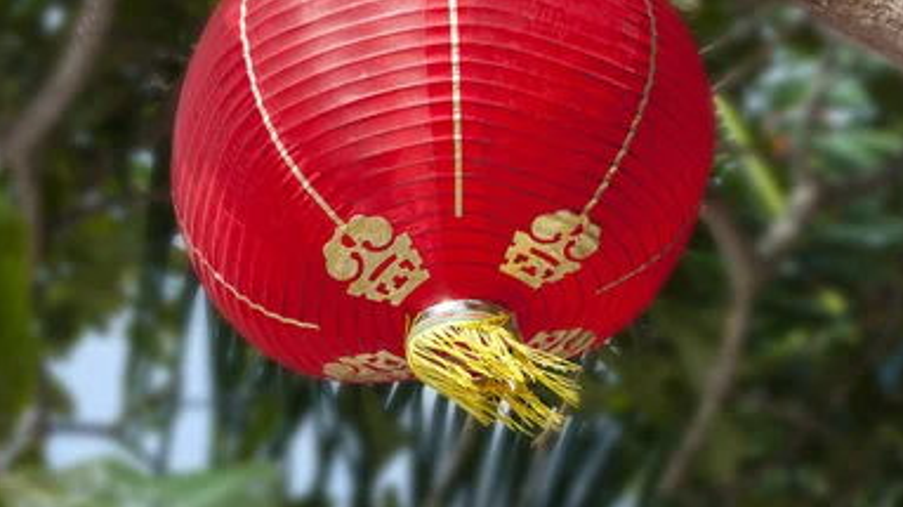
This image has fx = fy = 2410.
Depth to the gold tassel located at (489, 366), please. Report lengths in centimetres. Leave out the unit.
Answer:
119.6
